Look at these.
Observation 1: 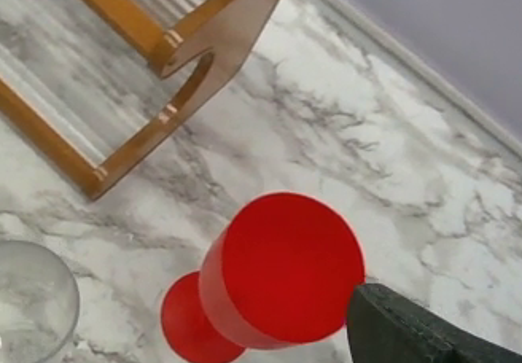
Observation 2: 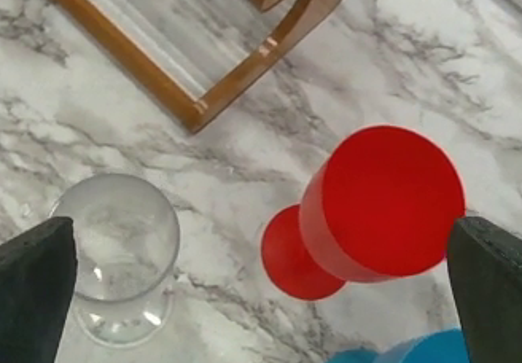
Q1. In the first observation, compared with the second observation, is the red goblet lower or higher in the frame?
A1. lower

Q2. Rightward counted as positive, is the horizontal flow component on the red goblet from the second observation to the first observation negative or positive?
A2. negative

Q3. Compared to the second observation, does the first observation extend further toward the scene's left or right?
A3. right

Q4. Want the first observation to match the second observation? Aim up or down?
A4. down

